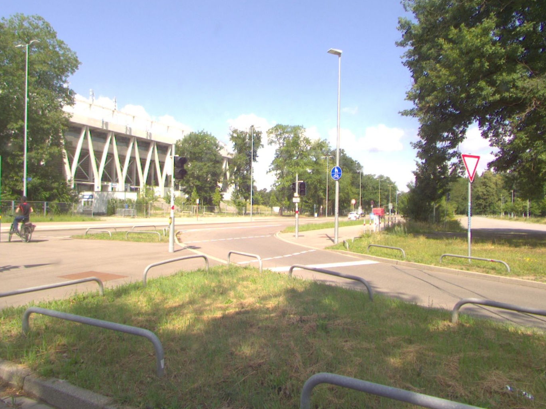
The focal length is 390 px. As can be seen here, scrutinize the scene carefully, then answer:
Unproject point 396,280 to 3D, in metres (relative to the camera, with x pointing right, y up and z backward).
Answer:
(2.76, -1.64, -8.98)

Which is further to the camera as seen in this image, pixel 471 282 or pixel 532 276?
pixel 532 276

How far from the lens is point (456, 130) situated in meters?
18.0

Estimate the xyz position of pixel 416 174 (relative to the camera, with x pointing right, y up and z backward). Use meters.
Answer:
(11.82, 2.39, -33.23)

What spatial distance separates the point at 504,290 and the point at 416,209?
2787 centimetres

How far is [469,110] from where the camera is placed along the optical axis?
1855 cm

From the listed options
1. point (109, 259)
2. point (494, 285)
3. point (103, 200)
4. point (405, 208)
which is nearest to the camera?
point (494, 285)

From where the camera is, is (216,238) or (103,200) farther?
(103,200)

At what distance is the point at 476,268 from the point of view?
10.4m

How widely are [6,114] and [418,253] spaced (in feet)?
167

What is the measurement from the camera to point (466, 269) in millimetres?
10365

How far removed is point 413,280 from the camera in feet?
29.4

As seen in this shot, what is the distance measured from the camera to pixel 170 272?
8864 mm

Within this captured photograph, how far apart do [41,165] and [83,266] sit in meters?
45.1

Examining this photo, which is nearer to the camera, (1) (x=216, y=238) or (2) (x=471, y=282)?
(2) (x=471, y=282)

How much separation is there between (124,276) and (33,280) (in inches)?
69.2

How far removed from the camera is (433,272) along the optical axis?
34.8 ft

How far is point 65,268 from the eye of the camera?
9.05 meters

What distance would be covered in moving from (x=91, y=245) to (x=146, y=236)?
4.30m

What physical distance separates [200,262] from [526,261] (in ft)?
29.7

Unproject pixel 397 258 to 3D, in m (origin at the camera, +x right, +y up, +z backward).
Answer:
(3.93, -1.63, -12.65)

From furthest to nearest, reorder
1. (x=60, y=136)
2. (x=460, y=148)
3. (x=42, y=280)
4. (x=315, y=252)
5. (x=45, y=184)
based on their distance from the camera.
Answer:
(x=60, y=136) > (x=45, y=184) > (x=460, y=148) > (x=315, y=252) > (x=42, y=280)

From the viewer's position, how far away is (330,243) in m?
18.6
